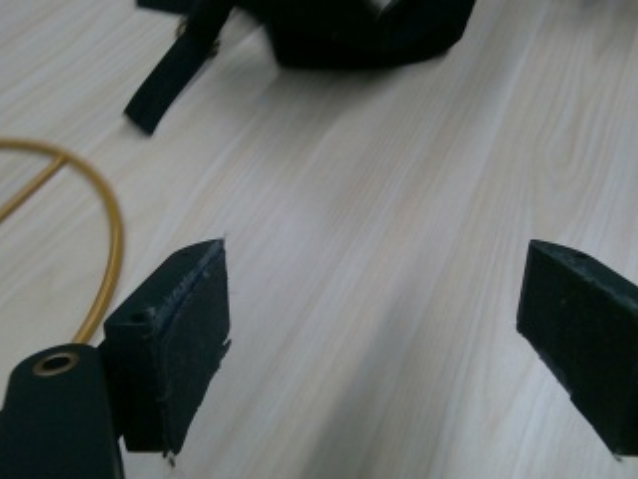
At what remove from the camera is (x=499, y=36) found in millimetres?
273

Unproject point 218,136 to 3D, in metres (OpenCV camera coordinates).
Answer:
(-0.053, -0.054, 0.231)

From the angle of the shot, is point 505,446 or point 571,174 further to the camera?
point 571,174

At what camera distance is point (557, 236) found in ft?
0.64

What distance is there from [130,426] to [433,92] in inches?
9.10

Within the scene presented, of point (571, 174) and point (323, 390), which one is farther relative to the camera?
point (571, 174)

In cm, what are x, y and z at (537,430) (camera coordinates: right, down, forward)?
(7.9, 6.9, 15.2)

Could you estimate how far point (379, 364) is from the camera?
16.7cm

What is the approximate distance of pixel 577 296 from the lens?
0.08m

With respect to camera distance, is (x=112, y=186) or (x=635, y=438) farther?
(x=112, y=186)

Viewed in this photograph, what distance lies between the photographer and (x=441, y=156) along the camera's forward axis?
221mm

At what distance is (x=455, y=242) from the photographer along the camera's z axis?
0.19 metres

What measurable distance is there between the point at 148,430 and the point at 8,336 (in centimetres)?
14.3

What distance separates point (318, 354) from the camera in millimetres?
169

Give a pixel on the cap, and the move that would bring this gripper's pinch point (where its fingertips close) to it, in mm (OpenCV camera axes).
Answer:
(363, 30), offset (8, -113, 105)

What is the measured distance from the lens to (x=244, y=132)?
232 millimetres

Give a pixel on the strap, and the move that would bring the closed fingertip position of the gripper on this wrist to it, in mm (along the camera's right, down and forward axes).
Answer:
(174, 76), offset (-97, -101, 138)

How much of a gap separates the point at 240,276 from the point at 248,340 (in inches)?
1.14

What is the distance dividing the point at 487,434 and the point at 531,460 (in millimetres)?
16
